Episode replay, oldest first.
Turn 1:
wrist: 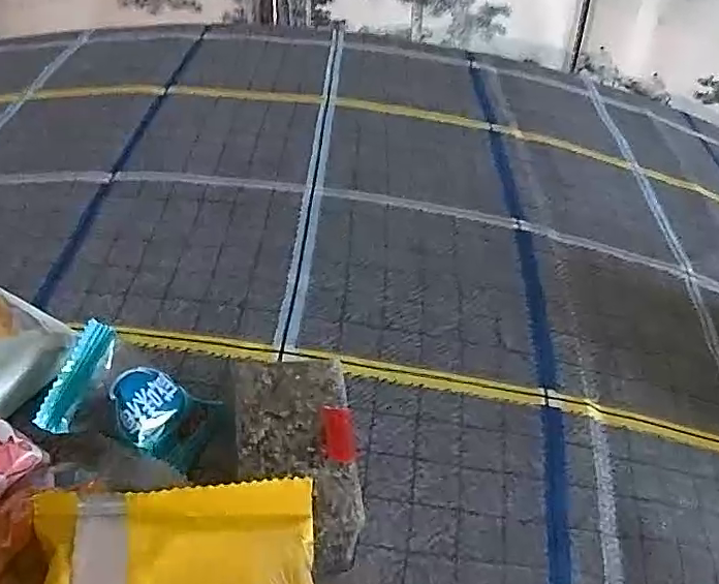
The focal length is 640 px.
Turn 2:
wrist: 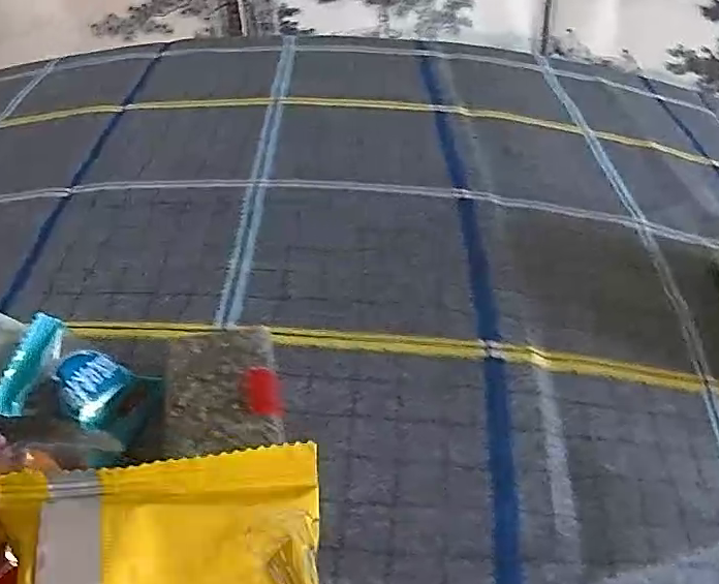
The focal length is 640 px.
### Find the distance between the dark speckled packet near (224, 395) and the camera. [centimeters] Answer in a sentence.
I'd say 18.8 centimeters.

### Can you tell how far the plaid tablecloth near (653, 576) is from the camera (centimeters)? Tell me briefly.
Looks like 17.8 centimeters.

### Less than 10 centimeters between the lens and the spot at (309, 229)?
no

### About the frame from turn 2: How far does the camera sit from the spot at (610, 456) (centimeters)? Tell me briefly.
Roughly 21.4 centimeters.

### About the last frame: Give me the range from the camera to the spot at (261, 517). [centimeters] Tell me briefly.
Somewhere near 11.8 centimeters.

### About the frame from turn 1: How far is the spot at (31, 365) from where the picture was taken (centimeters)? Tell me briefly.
Close to 19.7 centimeters.

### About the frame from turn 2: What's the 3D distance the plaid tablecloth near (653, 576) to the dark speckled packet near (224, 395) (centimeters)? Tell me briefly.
Close to 15.2 centimeters.

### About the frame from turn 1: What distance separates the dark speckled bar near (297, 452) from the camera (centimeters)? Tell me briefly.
17.5 centimeters.

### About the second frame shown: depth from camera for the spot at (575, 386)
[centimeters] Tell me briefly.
Close to 23.7 centimeters.

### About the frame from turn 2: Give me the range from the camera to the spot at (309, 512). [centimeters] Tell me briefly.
Roughly 12.2 centimeters from the viewpoint.

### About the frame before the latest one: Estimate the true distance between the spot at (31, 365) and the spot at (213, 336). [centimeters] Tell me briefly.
Close to 7.0 centimeters.

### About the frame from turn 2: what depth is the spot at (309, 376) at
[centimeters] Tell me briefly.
Depth: 23.0 centimeters.

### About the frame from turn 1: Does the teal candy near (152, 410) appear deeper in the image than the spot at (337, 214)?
no

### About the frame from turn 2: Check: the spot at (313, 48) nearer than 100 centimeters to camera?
yes

